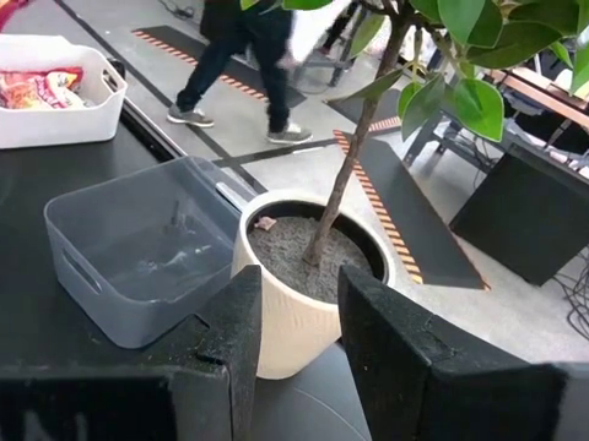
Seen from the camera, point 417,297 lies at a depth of 1.91m.
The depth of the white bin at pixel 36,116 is 0.46m.
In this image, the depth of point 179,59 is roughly 2.97m.
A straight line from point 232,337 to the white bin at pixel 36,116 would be 0.52m long.
